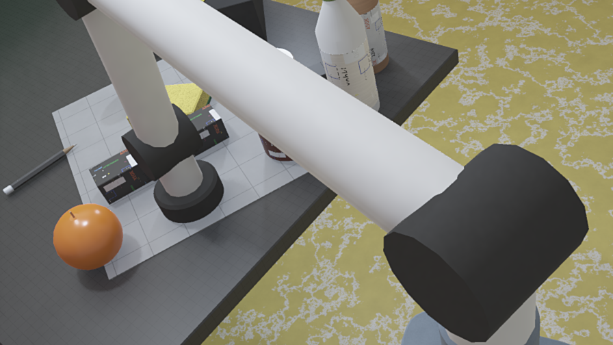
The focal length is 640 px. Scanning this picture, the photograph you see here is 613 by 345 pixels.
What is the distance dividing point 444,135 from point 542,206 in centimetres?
190.7

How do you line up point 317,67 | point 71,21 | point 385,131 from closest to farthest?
point 385,131 < point 317,67 < point 71,21

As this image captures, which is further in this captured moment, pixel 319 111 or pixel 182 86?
pixel 182 86

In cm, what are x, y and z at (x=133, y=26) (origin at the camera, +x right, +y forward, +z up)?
(-12.8, 47.9, 10.9)

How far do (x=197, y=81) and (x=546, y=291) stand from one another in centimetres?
147.9

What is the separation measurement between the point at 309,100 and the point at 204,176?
0.492m

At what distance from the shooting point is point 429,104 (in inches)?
89.95

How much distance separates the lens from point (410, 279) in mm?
322

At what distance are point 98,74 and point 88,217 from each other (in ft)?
1.447

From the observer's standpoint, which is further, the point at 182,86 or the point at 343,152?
the point at 182,86

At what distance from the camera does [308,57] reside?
103.1cm

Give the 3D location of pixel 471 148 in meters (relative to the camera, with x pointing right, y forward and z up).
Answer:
(0.534, 2.092, 0.077)

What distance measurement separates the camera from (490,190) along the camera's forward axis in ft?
0.972

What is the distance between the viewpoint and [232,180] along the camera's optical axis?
87.2cm

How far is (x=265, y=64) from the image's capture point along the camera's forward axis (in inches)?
15.52

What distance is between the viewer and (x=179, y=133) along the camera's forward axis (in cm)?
76.4

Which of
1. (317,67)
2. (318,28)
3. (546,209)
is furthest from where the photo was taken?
(317,67)

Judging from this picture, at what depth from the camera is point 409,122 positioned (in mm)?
2243

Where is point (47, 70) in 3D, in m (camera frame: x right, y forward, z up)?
(-0.479, 1.192, 0.188)

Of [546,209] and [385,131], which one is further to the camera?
[385,131]

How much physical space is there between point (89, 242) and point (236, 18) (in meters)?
0.447

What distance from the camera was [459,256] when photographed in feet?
0.915

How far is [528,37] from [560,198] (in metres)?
2.291
